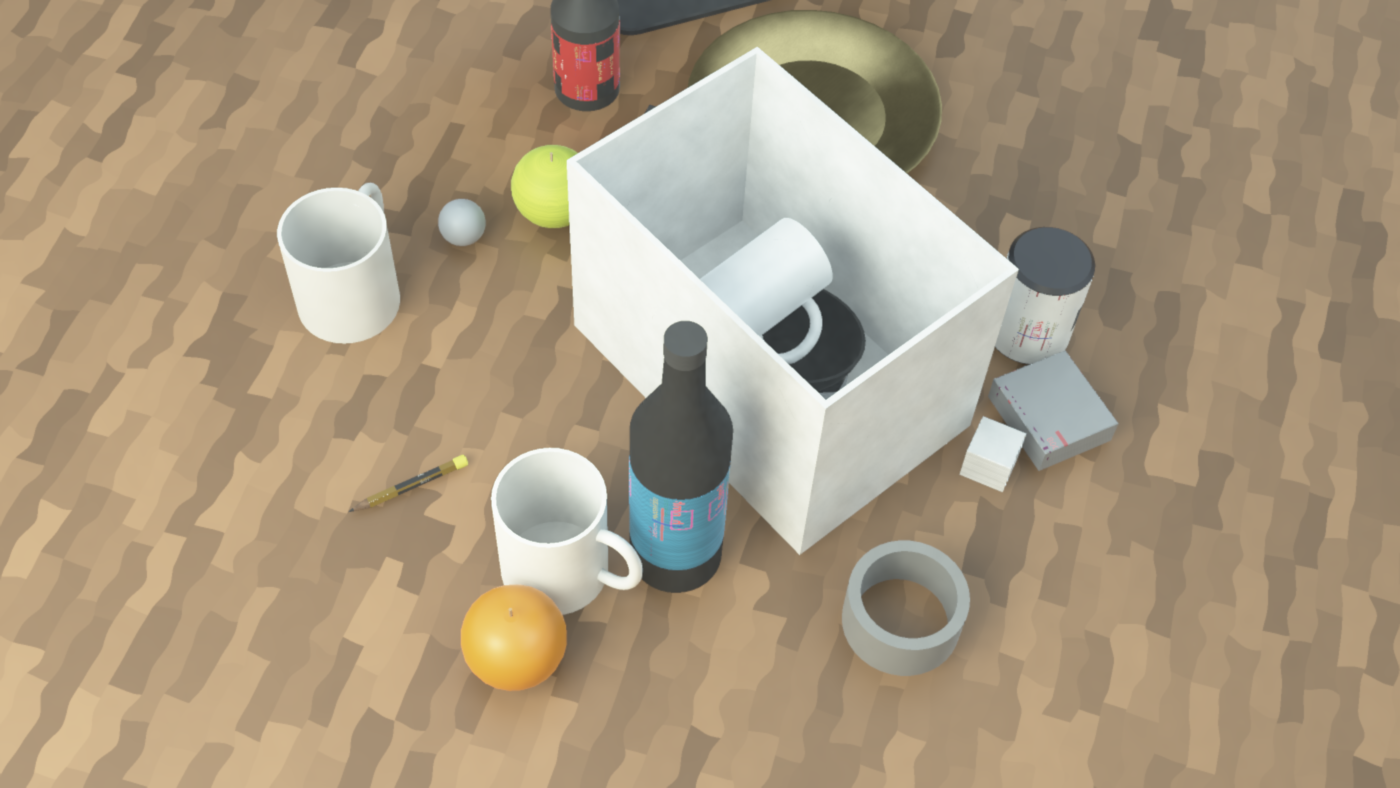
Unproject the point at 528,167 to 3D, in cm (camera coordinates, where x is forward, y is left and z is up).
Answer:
(152.1, 15.5, 20.5)

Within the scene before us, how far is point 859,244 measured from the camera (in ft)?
4.700

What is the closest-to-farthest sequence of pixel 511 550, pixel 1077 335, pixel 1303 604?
pixel 511 550 → pixel 1303 604 → pixel 1077 335

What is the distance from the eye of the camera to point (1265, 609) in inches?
54.01

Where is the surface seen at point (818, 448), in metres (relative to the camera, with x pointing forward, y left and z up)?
(1.247, -0.088, -0.040)

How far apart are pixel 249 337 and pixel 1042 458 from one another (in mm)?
698

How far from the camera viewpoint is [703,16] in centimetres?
172.3

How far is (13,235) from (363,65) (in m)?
0.370

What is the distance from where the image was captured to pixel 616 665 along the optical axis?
132.5 cm

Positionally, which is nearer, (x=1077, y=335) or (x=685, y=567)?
(x=685, y=567)

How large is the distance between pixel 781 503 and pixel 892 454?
100 millimetres

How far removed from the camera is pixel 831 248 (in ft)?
4.834

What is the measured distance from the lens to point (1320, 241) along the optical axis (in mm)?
1590

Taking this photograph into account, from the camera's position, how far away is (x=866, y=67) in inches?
66.36

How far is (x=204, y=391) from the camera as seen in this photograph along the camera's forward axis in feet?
4.769

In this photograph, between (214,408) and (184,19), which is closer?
(214,408)

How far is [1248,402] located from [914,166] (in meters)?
0.375
